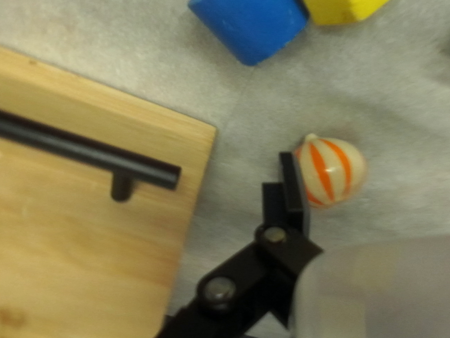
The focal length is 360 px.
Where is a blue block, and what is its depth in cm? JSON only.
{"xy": [246, 6], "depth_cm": 15.8}
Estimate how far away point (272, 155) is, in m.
0.27
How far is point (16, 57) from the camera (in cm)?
22.0
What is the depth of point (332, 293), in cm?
7.2
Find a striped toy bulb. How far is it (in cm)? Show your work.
Position in the image: (331, 160)
Edges: (324, 137), (343, 200)
Size in pixels = √((343 - 324)² + (200 - 137)²) = 66 px
Physical size ≈ 4.1 cm
Distance = focal length × physical size / size in pixels = 360 × 4.1 / 66 = 22.4 cm
